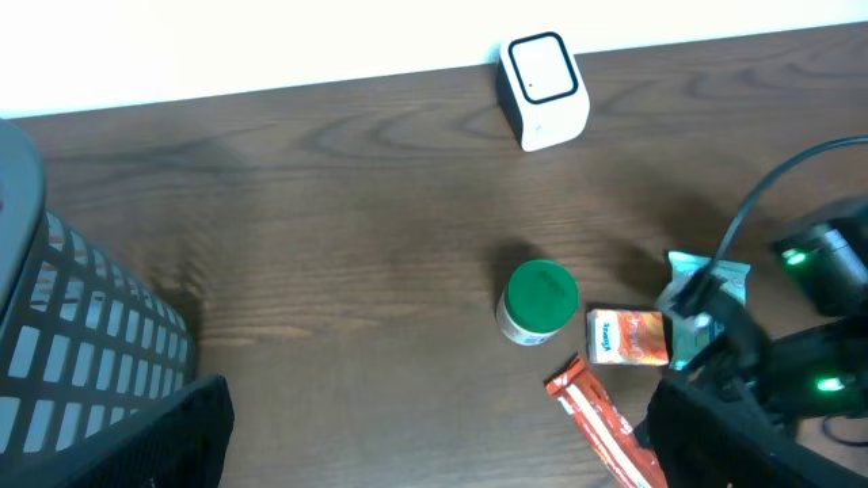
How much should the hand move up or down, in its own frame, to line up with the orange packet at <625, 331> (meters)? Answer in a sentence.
You'd move 0.20 m down.
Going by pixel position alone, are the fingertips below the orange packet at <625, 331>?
Yep.
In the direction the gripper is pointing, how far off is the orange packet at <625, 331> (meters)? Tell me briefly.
0.29 m forward.
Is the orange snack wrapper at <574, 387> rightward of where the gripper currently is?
Yep
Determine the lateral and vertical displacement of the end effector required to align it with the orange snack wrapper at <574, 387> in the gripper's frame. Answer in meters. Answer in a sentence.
It's 0.14 m right and 0.26 m down.
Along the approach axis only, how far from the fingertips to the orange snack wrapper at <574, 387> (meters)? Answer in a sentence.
I'd say 0.27 m.
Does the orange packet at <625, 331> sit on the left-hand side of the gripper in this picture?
Nope
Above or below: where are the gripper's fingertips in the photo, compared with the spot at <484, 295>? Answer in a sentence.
The gripper's fingertips appear below the spot at <484, 295> in the photo.
